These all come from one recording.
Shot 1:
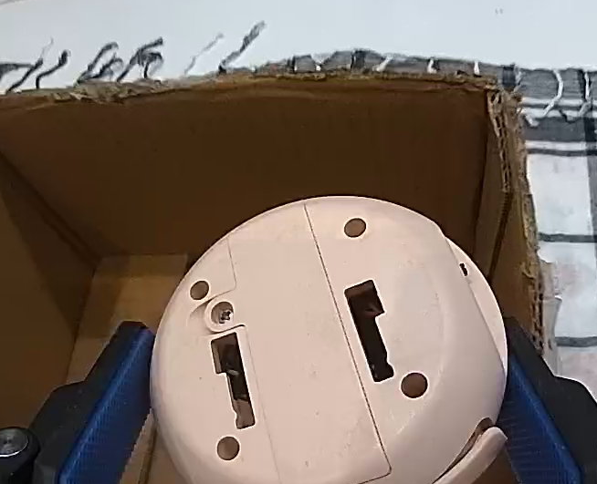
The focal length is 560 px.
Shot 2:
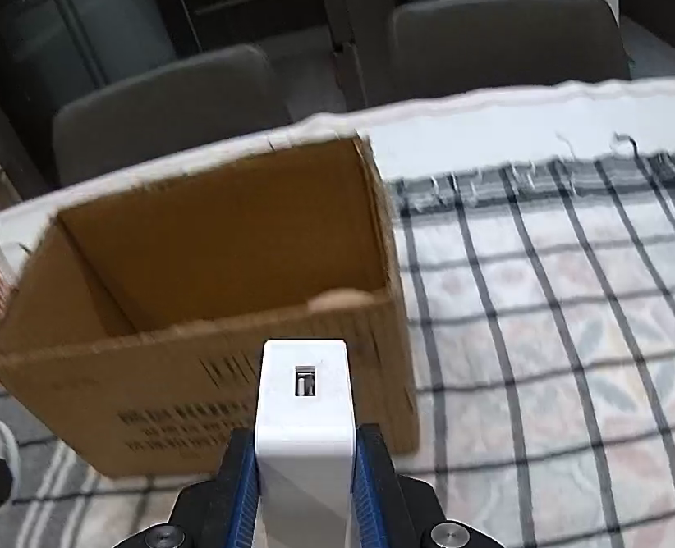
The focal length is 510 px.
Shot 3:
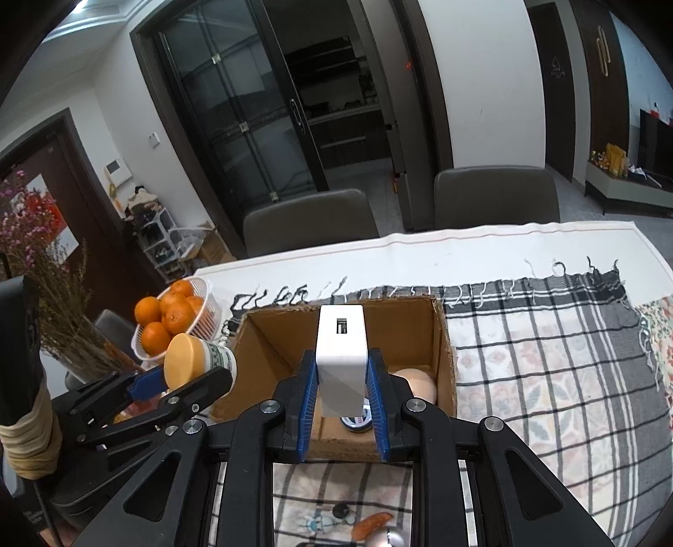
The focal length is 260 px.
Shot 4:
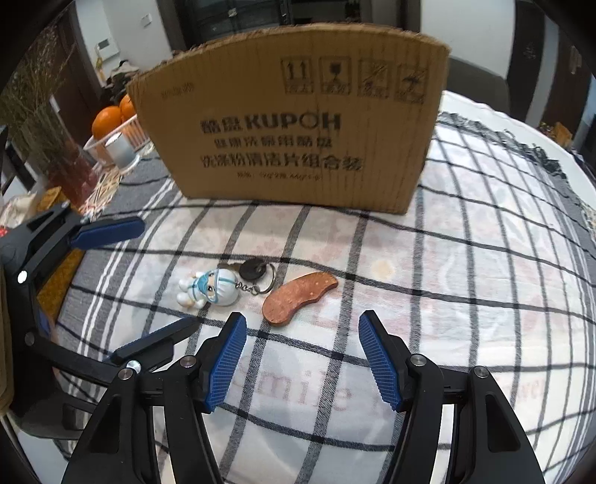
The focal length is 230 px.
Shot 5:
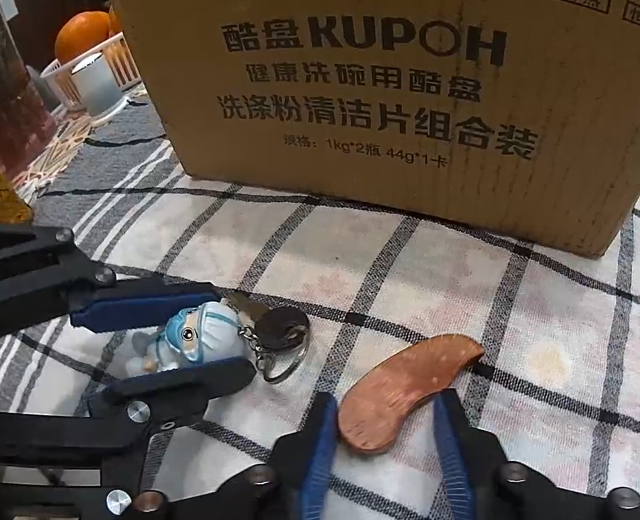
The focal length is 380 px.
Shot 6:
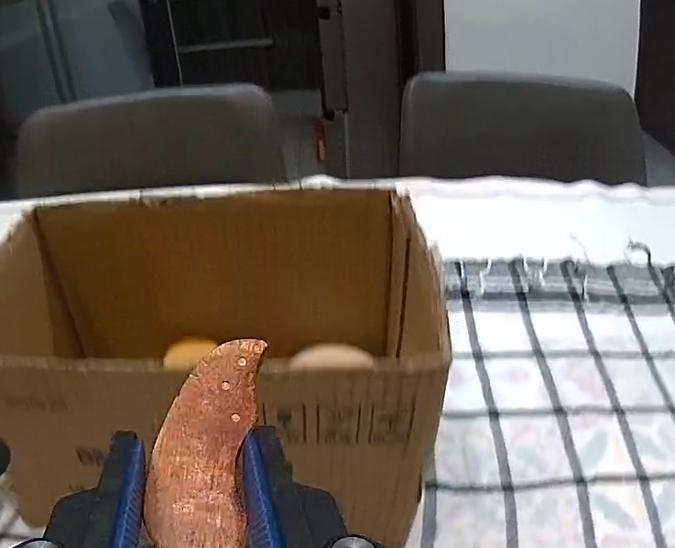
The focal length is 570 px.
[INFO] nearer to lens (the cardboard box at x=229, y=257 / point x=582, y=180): the cardboard box at x=229, y=257
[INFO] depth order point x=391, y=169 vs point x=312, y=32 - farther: point x=312, y=32
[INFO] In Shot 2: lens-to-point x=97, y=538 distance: 0.295 metres
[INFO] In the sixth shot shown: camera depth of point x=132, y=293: 0.355 metres
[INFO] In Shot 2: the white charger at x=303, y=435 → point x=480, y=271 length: 0.328 metres
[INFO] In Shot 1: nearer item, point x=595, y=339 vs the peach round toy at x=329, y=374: the peach round toy at x=329, y=374
